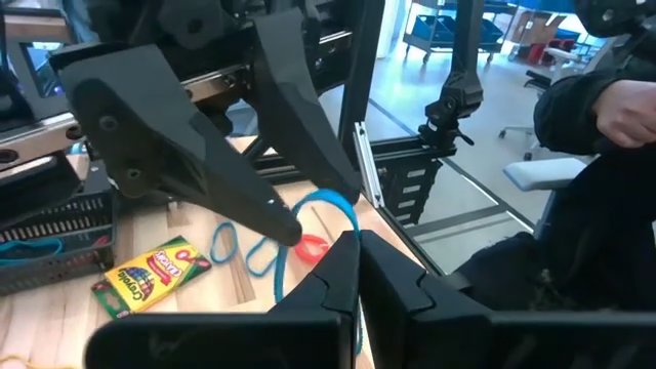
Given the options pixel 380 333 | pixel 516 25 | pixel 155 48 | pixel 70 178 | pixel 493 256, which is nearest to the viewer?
pixel 380 333

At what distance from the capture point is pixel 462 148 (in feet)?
8.89

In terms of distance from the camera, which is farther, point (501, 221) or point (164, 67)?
point (501, 221)

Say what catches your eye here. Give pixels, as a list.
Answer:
- person (605, 103)

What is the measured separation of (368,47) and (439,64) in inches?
167.04

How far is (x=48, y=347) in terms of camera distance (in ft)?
1.07

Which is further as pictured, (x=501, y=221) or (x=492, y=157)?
(x=492, y=157)

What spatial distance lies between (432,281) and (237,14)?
13.4cm

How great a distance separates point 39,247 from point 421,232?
165.0 cm

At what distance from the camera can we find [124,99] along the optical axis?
0.330 feet

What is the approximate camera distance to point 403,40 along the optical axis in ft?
14.23

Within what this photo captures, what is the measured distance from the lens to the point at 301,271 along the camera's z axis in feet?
1.45

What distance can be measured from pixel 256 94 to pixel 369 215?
1.393 ft

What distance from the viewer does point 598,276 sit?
66.5 centimetres

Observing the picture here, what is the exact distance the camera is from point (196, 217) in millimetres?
500

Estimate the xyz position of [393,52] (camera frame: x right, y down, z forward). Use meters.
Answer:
(0.865, -1.858, 4.543)

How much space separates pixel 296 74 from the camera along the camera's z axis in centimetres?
13.1

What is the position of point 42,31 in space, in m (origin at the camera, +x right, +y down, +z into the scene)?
(-1.148, -0.626, 1.311)
